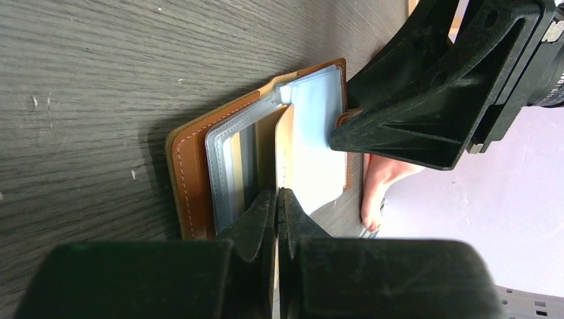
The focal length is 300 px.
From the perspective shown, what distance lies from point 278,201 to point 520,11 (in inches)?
5.07

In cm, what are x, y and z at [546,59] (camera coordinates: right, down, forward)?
(12.6, -4.8, 14.3)

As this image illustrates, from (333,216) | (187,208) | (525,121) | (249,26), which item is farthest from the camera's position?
(525,121)

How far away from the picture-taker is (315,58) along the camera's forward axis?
8.27 inches

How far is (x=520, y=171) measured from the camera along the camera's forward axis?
0.564 meters

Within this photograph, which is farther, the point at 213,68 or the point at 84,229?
the point at 213,68

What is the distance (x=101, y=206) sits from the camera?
0.090 metres

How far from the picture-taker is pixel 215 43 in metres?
0.120

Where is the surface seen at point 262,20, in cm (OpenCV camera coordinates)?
(-1.0, -6.7, 14.6)

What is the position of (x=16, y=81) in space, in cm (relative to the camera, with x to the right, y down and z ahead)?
(-5.9, -1.7, 6.7)

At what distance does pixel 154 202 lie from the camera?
108mm

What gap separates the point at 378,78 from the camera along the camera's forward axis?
0.700 feet

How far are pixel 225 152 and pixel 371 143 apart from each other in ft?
0.371

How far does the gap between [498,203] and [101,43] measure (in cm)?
70.5

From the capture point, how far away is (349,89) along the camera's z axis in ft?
0.728

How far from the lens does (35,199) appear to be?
0.074 m

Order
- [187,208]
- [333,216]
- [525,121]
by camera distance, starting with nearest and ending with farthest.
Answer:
[187,208] → [333,216] → [525,121]

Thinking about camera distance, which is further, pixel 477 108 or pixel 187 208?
pixel 477 108

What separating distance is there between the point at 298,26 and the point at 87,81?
0.131 meters

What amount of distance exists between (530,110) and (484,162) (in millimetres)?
117

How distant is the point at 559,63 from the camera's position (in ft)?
0.510

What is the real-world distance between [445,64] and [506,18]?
0.032 m

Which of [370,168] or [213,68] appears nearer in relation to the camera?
[213,68]
